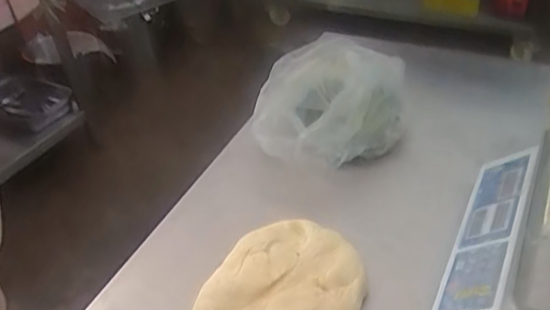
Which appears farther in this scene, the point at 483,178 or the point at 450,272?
the point at 483,178

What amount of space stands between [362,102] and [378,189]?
0.158 m

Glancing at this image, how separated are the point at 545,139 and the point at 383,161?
0.847ft

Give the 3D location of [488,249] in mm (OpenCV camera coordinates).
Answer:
(269, 119, 682)

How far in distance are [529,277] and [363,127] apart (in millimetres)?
426

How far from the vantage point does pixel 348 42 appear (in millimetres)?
1136

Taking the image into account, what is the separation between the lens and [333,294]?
69.4 centimetres

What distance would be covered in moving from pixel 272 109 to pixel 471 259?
18.56 inches

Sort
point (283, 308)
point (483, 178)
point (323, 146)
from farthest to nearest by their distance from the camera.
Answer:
1. point (323, 146)
2. point (483, 178)
3. point (283, 308)

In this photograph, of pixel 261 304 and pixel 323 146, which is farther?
pixel 323 146

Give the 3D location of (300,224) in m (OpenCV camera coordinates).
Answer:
(0.037, 0.099, 0.791)

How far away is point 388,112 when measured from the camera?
3.149ft

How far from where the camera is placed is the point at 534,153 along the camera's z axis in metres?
0.783

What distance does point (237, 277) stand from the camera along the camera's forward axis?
0.701 m

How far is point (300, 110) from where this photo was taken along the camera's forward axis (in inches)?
41.79

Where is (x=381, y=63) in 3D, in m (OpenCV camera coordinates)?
(0.206, -0.176, 1.073)

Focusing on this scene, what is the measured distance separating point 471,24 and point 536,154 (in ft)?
6.716

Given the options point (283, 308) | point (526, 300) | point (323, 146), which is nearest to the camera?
point (526, 300)

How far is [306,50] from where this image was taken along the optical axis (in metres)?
1.148

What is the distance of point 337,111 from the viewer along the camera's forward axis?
0.964m

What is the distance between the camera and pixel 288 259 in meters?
0.725

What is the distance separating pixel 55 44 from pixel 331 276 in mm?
2060
